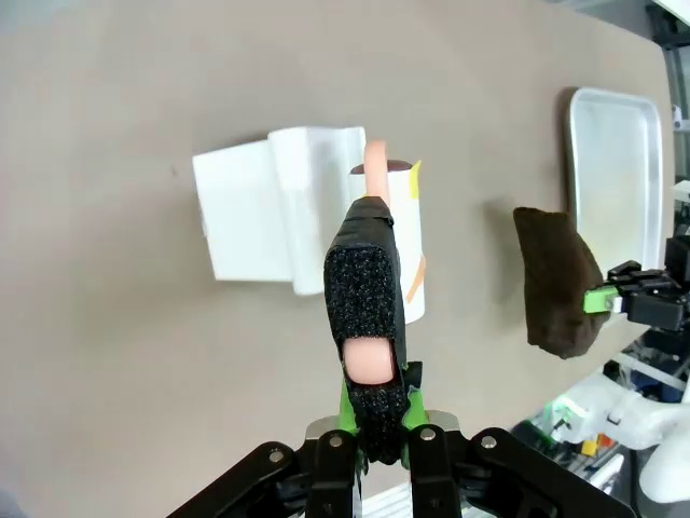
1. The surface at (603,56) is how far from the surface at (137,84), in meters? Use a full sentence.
The distance of the surface at (137,84) from the surface at (603,56) is about 0.623 meters.
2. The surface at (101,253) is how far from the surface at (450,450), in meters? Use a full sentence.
The distance of the surface at (450,450) from the surface at (101,253) is about 0.297 meters.
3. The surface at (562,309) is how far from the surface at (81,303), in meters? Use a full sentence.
The distance of the surface at (81,303) from the surface at (562,309) is about 0.448 meters.
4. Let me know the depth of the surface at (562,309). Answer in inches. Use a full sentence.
From the lens, the surface at (562,309) is about 13.8 inches away.
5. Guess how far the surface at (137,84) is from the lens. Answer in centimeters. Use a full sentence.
The depth of the surface at (137,84) is 26.0 centimeters.
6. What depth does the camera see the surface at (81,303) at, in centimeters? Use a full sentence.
In camera coordinates, the surface at (81,303) has a depth of 27.9 centimeters.
